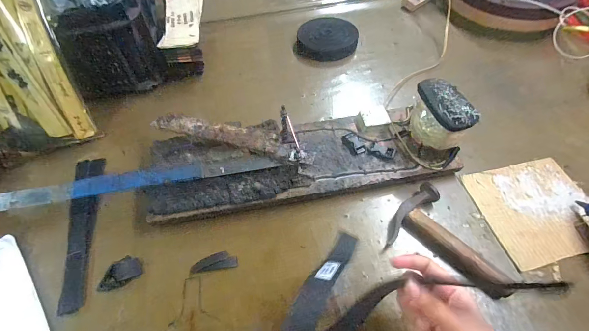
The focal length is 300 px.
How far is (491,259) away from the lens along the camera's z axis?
0.428 meters

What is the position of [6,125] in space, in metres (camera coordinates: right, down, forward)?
(-0.503, -0.070, 0.503)

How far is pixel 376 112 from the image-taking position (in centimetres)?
53.8

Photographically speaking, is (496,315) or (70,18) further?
(70,18)

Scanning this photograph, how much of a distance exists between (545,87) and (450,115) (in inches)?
16.12

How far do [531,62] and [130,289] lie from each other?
3.003 ft

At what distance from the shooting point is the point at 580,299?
398 mm

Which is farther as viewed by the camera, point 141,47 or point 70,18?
point 141,47

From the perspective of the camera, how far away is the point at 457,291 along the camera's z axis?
0.306 m

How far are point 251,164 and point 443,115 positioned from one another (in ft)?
0.937

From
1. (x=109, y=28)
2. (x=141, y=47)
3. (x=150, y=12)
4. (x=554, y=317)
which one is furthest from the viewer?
(x=150, y=12)

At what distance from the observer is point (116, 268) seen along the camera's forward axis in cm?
41.5

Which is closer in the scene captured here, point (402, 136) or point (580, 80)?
point (402, 136)

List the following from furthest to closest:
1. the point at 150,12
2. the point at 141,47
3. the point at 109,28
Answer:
the point at 150,12, the point at 141,47, the point at 109,28

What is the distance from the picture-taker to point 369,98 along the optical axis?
2.045ft

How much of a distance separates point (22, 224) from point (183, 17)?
1.762 feet

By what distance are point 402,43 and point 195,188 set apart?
61.3cm

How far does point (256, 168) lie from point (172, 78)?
0.349m

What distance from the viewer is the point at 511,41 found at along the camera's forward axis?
734 millimetres

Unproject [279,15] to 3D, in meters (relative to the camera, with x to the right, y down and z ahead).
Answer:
(-0.042, -0.407, 0.810)

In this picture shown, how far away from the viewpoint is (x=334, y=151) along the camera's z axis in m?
0.513

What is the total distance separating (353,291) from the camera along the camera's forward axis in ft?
1.335

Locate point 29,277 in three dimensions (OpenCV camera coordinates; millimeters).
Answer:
(-379, 160, 413)
